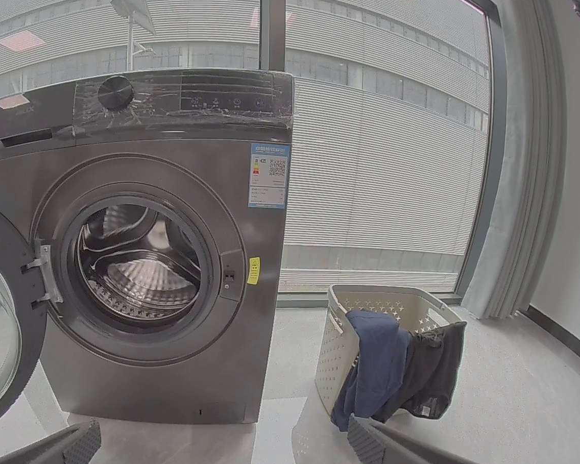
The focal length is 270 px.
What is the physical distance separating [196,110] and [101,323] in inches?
18.55

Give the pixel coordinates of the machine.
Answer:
[158, 257]

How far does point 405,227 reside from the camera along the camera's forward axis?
5.138ft

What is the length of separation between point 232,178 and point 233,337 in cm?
32.5

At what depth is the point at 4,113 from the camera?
302 mm

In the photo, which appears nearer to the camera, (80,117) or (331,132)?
(80,117)

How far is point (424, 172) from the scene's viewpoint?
152.6 cm

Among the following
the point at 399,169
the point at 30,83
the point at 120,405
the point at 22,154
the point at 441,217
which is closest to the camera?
the point at 22,154

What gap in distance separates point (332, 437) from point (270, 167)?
0.718 m

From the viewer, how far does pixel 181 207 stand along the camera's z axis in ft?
1.466

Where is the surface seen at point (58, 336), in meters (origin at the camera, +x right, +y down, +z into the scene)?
(-0.514, 0.218, 0.415)

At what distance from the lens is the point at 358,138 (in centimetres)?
136.2

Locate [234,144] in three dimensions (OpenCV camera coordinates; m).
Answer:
(-0.088, -0.149, 0.441)

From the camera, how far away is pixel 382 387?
1.865ft

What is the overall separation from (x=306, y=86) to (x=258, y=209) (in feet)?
3.283

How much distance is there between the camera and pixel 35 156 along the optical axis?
34.1cm

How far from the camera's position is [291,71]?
3.905 ft

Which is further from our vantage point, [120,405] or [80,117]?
[120,405]
